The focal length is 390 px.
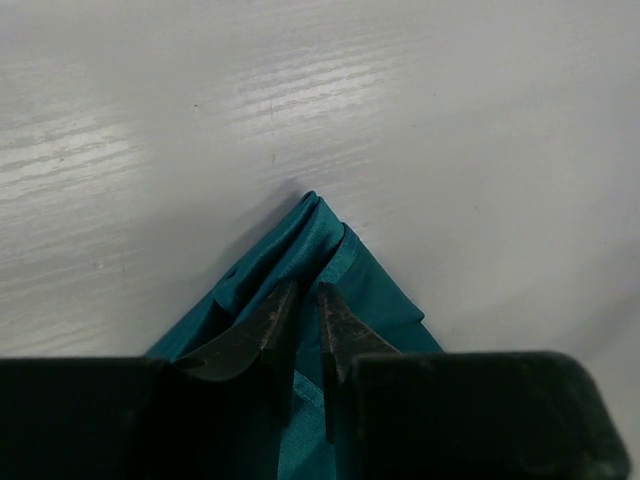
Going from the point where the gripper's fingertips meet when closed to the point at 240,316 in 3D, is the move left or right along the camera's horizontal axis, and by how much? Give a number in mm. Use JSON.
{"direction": "left", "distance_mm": 27}

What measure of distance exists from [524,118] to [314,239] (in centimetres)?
12.6

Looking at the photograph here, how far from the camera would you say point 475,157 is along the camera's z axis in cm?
18.9

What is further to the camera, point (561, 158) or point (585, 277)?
point (585, 277)

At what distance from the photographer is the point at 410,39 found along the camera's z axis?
0.162 metres

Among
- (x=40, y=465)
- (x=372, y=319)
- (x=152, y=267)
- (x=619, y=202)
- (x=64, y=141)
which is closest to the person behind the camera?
(x=40, y=465)

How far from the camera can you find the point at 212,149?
0.482 feet

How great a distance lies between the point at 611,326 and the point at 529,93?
0.586 feet

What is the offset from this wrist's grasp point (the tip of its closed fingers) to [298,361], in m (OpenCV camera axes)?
(-0.004, 0.032, 0.013)

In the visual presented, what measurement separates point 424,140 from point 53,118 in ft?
0.471

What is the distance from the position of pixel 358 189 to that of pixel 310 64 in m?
0.054

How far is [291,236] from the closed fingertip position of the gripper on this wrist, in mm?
22

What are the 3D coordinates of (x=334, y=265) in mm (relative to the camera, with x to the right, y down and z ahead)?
(5, 8, 158)

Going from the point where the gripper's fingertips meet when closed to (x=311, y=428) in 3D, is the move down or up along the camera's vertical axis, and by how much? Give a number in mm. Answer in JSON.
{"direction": "down", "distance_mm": 67}

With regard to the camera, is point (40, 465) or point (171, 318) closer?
point (40, 465)

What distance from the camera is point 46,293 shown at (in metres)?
0.140

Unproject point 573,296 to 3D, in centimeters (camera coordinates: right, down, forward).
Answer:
(15.7, 3.2, 24.3)

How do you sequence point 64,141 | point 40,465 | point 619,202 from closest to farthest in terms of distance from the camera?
point 40,465 < point 64,141 < point 619,202

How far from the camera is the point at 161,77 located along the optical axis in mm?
135

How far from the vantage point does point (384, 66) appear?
0.161 meters

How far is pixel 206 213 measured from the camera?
0.152 m

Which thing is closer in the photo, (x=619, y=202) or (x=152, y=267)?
(x=152, y=267)

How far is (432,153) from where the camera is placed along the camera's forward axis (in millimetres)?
180

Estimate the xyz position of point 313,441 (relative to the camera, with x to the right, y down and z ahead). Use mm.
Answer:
(-4, 90, 180)

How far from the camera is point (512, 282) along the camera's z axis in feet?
0.723

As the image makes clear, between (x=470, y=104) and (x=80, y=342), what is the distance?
0.194 metres

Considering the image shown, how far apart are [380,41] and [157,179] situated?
0.104m
